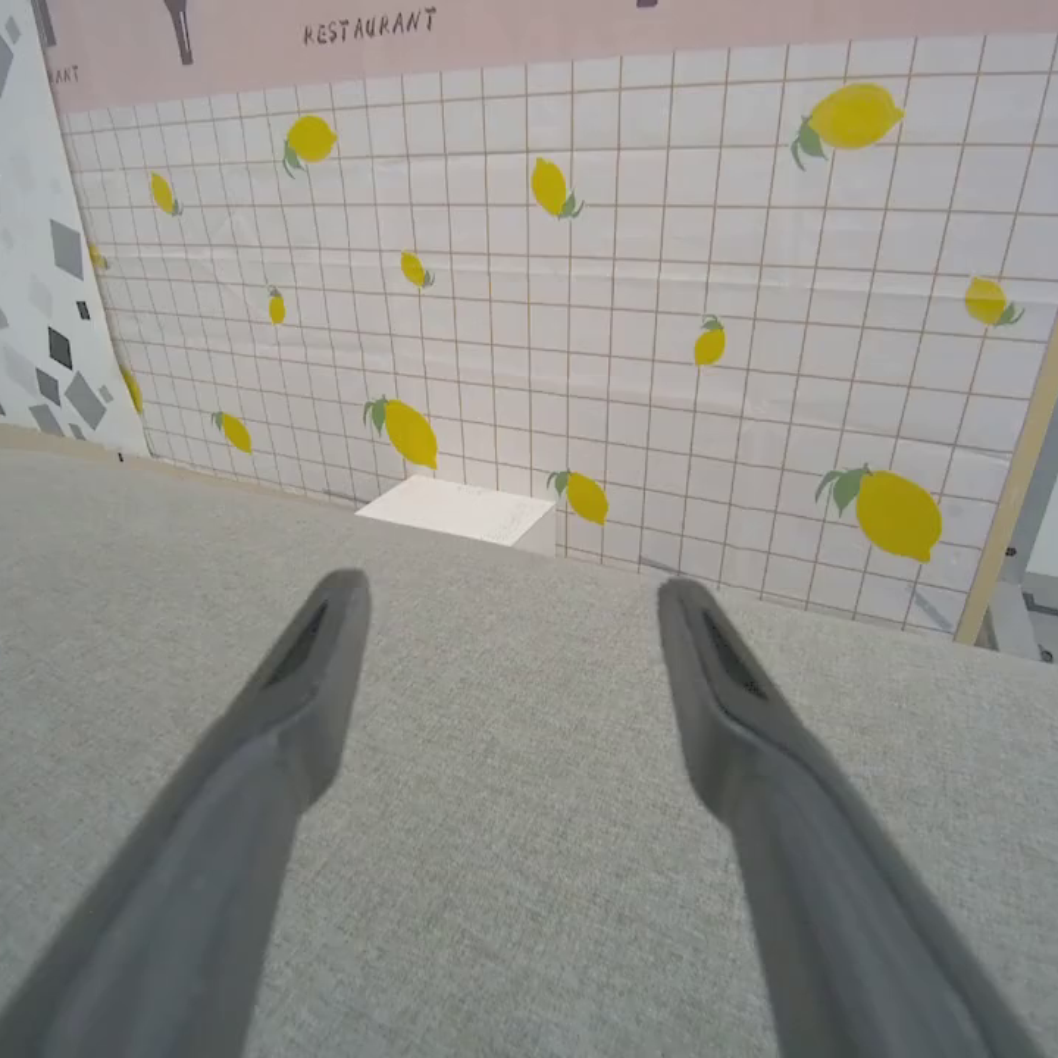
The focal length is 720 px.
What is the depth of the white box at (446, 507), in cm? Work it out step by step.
Real size ≈ 23.6 cm
Edges: (382, 495), (555, 529)
Apparent size = √((555 − 382)² + (529 − 495)²) = 176 px
Depth = focal length × real size / apparent size = 720 × 23.6 / 176 = 96.5 cm
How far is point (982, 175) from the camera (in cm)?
57.6
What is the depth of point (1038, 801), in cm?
20.7
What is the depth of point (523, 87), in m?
0.72
